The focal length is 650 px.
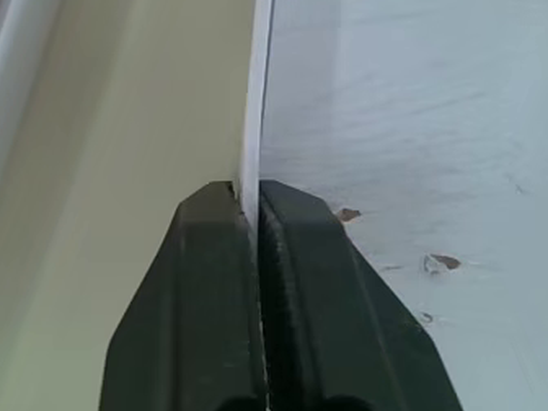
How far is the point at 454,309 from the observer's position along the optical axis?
0.110 meters

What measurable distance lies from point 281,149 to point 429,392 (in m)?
0.048

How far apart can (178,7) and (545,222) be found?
6.9cm

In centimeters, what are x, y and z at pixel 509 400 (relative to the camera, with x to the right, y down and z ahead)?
(3.8, 3.1, 11.2)

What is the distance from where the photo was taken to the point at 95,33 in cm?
10.4

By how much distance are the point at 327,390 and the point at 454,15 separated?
0.069 meters

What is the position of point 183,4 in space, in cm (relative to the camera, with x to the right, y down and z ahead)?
(-1.5, -3.3, 10.4)

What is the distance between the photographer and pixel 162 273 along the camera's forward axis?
7.1 centimetres

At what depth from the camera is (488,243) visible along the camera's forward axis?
110 millimetres

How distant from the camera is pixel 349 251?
7.6cm

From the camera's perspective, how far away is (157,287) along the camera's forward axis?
70 millimetres

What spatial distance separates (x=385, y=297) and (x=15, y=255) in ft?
0.226

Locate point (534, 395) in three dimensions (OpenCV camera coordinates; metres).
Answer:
(0.042, 0.031, 0.113)

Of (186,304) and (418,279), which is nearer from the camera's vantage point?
(186,304)

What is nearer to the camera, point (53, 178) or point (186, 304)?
point (186, 304)

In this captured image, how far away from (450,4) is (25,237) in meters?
0.082

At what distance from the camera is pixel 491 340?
11.1 cm

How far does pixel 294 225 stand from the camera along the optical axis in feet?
0.258

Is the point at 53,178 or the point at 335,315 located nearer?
the point at 335,315

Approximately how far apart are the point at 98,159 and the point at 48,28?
0.078 ft

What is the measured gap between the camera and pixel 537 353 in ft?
0.368
